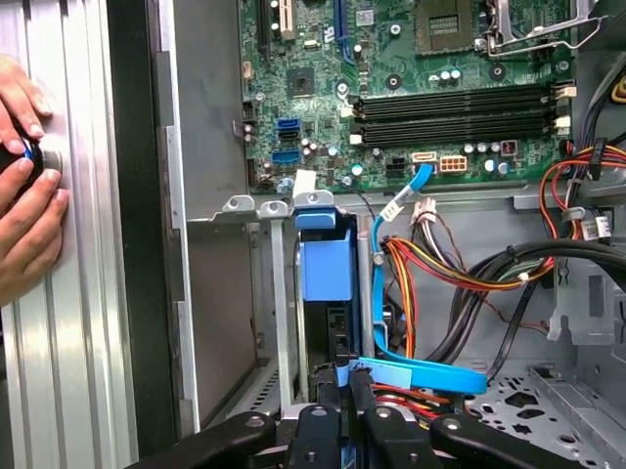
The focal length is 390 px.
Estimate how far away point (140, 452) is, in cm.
17.0
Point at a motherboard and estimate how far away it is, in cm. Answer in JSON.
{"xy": [366, 90], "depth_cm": 30.0}
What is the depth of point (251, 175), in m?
0.317
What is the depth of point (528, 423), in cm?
23.2
